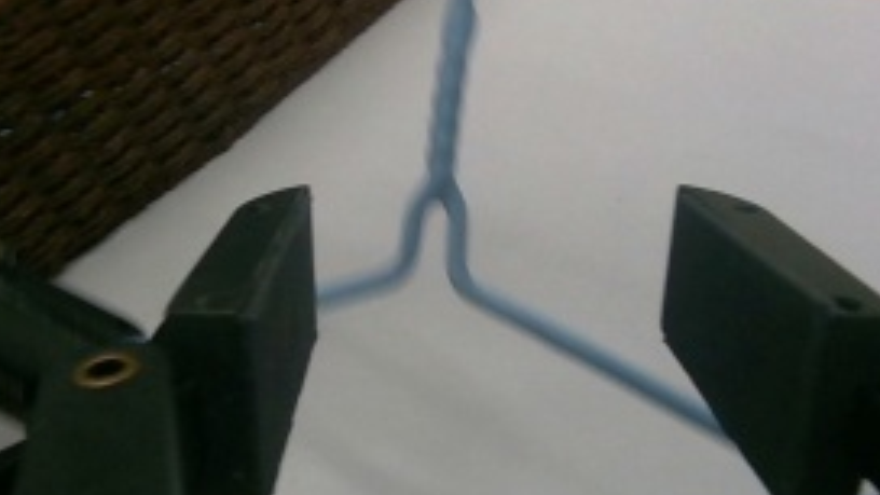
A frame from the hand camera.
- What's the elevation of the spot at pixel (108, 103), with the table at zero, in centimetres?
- 5.8 cm
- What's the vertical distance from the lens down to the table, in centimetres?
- 22.0 cm
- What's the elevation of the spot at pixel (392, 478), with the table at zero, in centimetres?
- 0.0 cm
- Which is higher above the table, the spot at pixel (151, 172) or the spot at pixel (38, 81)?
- The spot at pixel (38, 81)
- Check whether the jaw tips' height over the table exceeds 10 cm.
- Yep
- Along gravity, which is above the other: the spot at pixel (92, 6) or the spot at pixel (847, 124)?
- The spot at pixel (92, 6)
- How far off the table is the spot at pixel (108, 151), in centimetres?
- 3.9 cm
